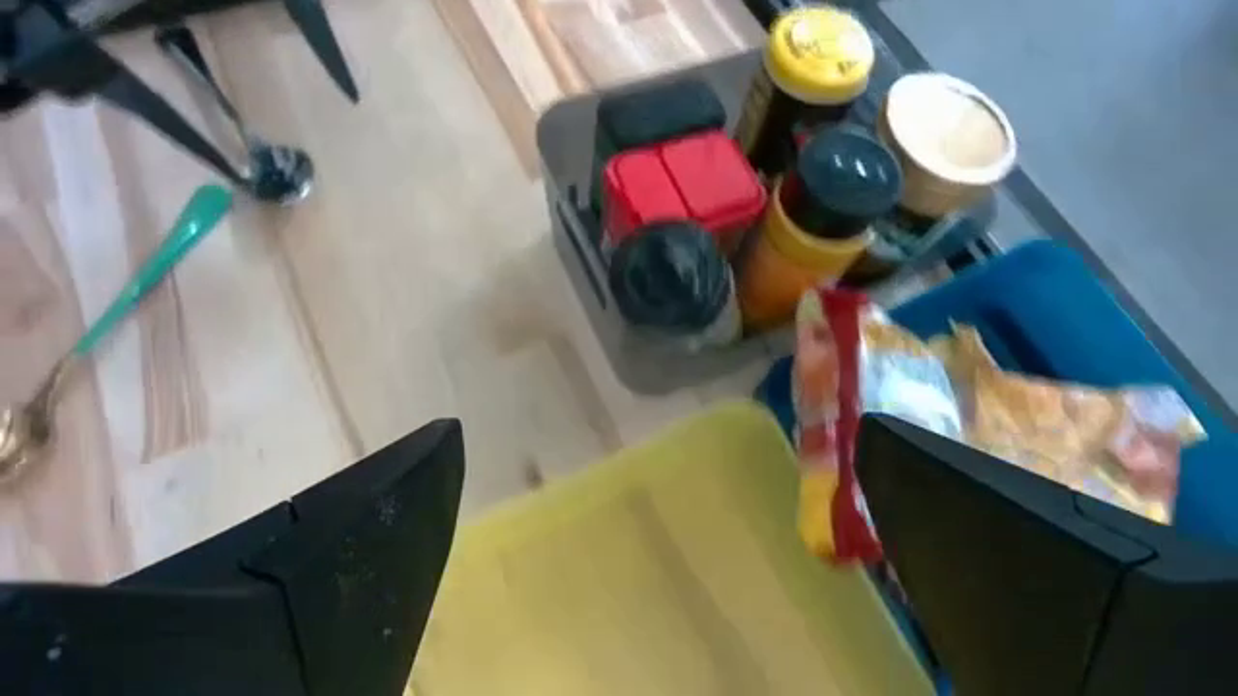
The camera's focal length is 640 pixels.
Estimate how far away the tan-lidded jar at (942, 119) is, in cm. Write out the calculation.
True span ≈ 6.2 cm
Edge pixels: (928, 74), (968, 204)
Span in the image = sqrt((968 - 928)^2 + (204 - 74)^2) = 136 px
Distance = focal length * true span / span in the image = 640 * 6.2 / 136 = 29.2 cm
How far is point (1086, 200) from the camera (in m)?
1.520
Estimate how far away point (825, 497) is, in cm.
21.0
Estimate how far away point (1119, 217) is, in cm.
150.6
